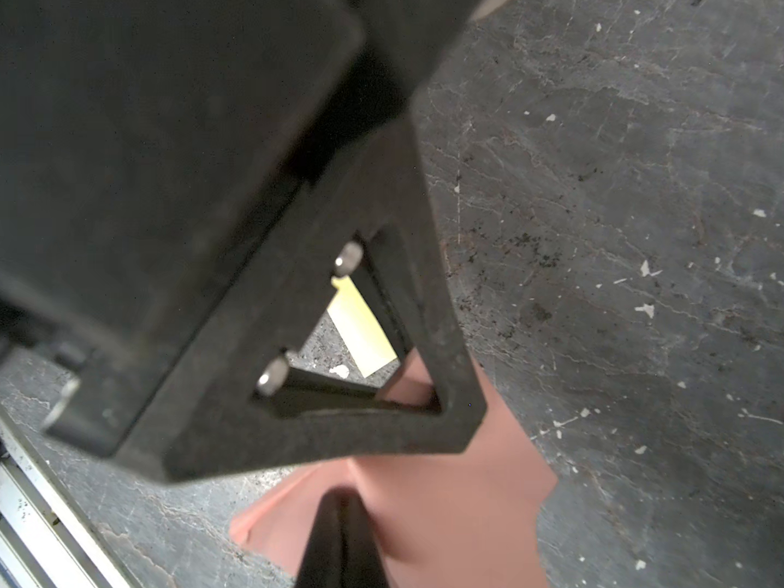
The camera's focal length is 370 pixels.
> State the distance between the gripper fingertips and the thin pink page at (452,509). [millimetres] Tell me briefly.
29 millimetres away.
